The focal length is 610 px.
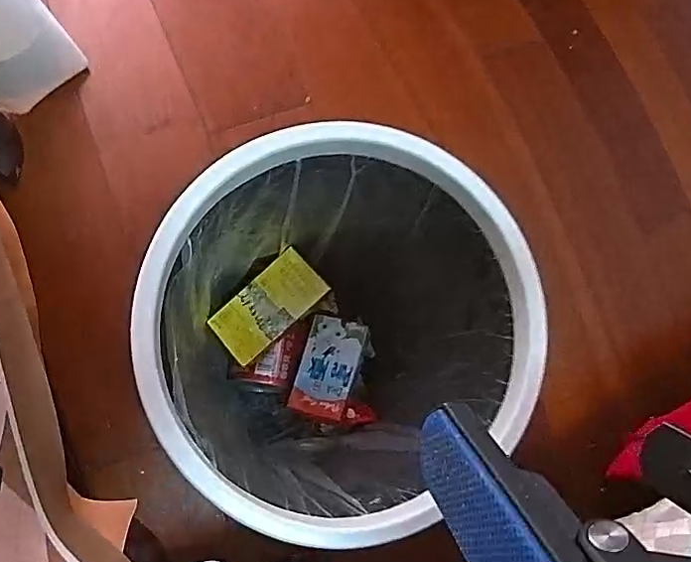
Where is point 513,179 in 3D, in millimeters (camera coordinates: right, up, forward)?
(209, 118, 721)

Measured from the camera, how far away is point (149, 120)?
622mm

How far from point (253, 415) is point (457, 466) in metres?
0.46

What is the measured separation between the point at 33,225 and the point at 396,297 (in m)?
0.37

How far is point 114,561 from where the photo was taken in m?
0.27

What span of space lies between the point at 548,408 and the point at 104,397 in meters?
0.49

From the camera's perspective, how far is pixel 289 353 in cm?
53.6

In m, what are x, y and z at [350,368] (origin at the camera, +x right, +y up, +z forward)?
(0.006, -0.074, 0.520)

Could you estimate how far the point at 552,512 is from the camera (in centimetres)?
8.5

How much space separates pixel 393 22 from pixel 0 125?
0.49 m

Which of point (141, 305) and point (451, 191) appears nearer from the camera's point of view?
point (141, 305)

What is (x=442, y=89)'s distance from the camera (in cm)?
72.0

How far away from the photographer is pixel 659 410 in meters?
0.72

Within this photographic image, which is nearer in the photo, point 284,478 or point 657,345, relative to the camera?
point 284,478

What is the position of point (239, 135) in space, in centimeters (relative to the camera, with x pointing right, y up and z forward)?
(-11.2, 15.8, 64.4)

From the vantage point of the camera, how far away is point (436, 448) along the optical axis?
0.375 ft

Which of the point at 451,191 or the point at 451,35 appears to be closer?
the point at 451,191

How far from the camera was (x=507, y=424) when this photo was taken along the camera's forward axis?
36.2 cm

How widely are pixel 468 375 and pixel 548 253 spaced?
341mm

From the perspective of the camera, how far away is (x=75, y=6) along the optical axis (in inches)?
24.64

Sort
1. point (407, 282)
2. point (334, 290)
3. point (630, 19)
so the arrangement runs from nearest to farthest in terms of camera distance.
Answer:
1. point (407, 282)
2. point (334, 290)
3. point (630, 19)

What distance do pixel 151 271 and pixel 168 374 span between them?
0.06 meters

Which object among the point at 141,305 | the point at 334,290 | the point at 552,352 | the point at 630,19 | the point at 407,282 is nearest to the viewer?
the point at 141,305
